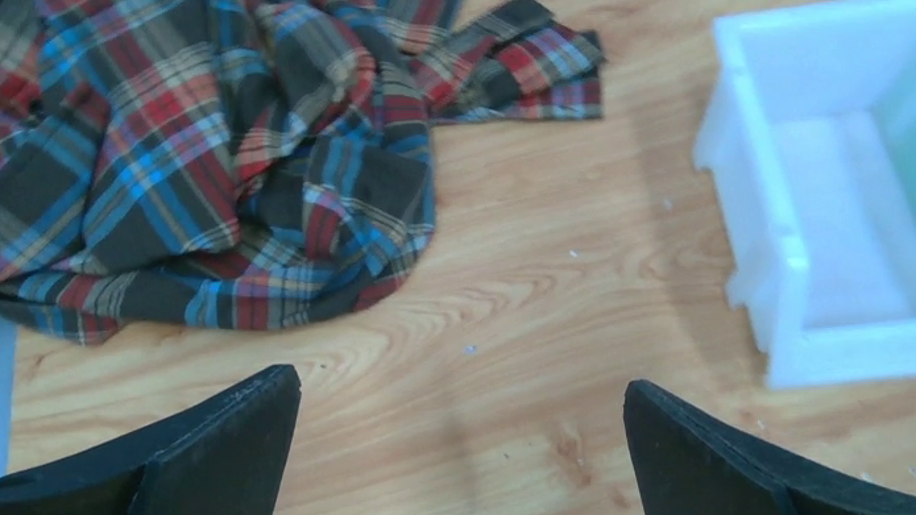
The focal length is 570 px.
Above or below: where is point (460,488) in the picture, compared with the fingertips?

Below.

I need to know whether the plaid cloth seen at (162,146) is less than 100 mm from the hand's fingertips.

No.

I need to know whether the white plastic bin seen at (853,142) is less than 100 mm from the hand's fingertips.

No.

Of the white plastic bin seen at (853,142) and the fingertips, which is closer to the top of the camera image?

The white plastic bin seen at (853,142).

